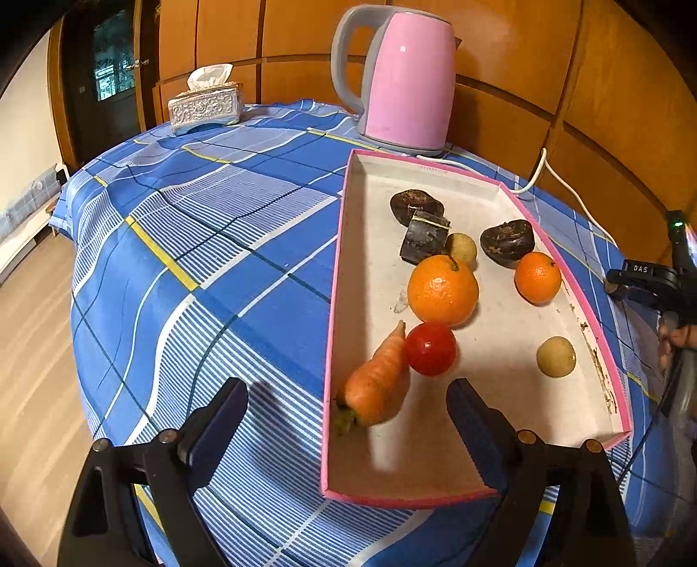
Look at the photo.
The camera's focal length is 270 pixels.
The spot at x=493, y=410 has a depth from the camera of 8.2 centimetres.
The picture puts the spot at x=503, y=196 at a depth of 25.8 centimetres.
Of the spot at x=285, y=112 and the spot at x=546, y=409, the one sitting further away is the spot at x=285, y=112.
The front-to-back separation from the spot at x=547, y=302 back to the spot at x=203, y=117 is 24.5 centimetres.
The spot at x=215, y=235 has a depth from the camera of 18.7 centimetres.
